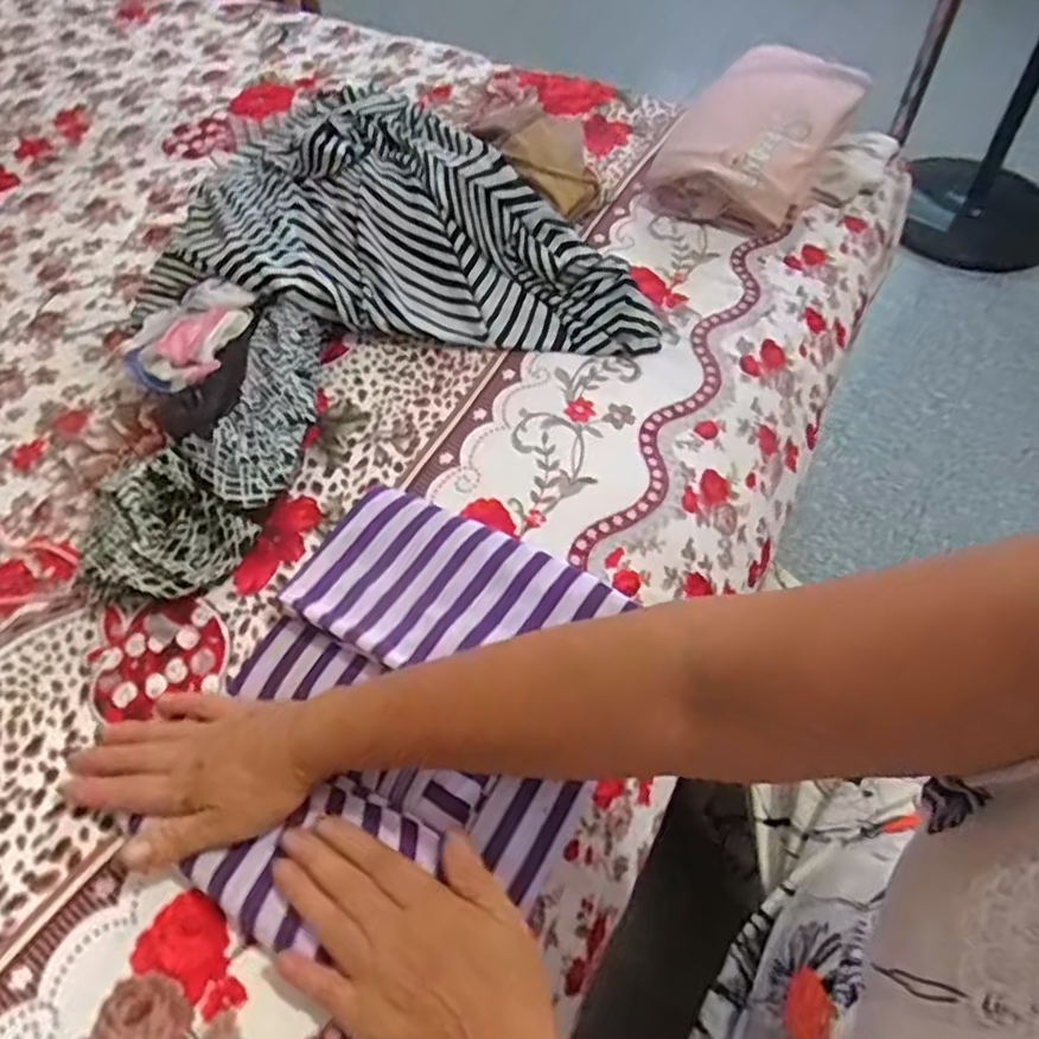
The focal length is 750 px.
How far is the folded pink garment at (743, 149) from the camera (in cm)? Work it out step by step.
Edge pixels: (802, 50), (703, 221)
Physical span: about 19.0 cm
Apparent span = sqrt((802 - 703)^2 + (221 - 50)^2) = 198 px
Depth = focal length * physical span / apparent span = 750 * 19.0 / 198 = 72.0 cm
